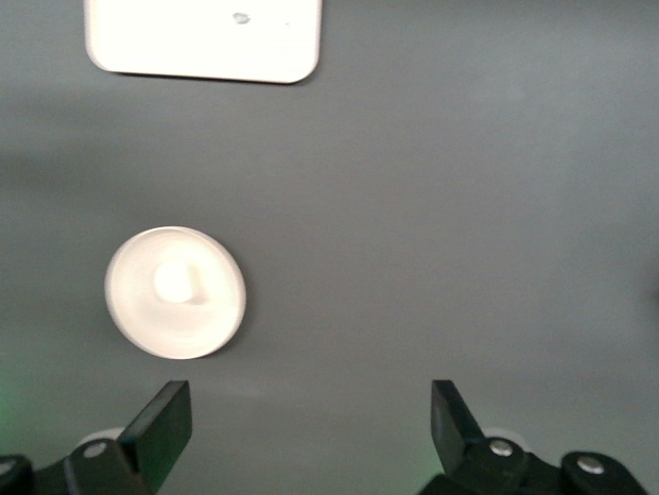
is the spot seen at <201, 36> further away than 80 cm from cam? No.
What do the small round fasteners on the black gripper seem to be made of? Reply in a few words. Shiny metal
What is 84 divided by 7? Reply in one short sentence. 84 divided by 7 is 12.
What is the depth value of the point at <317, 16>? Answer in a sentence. From the lens, the point at <317, 16> is about 53.1 cm away.
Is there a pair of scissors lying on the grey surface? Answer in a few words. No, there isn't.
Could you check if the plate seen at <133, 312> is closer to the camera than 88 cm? Yes.
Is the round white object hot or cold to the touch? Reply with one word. Unknown
